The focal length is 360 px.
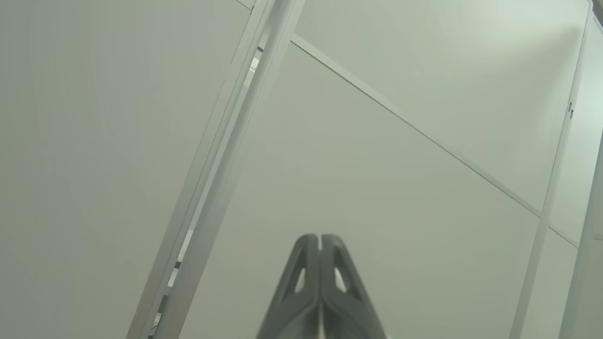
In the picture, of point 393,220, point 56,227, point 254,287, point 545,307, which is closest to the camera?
point 56,227

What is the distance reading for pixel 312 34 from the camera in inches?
25.75

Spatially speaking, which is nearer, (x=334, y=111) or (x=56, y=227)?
(x=56, y=227)

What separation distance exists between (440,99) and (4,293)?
0.835 m

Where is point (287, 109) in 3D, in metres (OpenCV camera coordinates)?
(-0.024, -0.103, 0.644)

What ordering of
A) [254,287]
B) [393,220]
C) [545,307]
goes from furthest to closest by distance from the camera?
[545,307]
[393,220]
[254,287]

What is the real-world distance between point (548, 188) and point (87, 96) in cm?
118.3

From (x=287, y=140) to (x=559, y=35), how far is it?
98.0 cm

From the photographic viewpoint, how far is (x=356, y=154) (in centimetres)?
71.9

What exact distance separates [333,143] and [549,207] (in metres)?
0.776

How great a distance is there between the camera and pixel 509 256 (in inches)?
38.61

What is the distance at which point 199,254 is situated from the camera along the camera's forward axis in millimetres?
574

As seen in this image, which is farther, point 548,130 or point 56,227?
point 548,130

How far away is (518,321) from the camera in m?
0.994

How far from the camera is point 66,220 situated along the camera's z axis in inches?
18.76

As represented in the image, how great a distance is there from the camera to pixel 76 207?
1.585ft

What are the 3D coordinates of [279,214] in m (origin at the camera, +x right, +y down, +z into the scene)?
(-0.039, 0.080, 0.640)

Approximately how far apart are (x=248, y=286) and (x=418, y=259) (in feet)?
1.321

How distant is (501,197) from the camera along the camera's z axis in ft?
3.131

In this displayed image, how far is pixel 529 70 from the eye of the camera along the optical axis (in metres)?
0.986

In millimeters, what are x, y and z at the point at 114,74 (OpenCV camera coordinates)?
(-253, -128, 511)

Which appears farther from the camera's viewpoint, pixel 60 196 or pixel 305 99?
pixel 305 99

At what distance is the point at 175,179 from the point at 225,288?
0.197 meters
